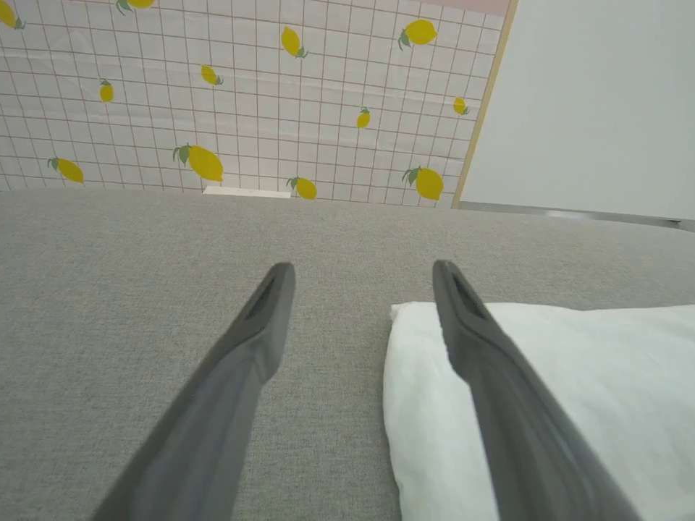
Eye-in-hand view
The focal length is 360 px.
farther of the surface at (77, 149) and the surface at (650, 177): surface at (650, 177)
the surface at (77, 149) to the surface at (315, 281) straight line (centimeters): 87.7
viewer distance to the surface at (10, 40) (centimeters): 69.6
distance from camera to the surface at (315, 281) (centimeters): 30.1
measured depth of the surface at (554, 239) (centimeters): 41.8
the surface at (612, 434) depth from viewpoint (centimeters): 20.5
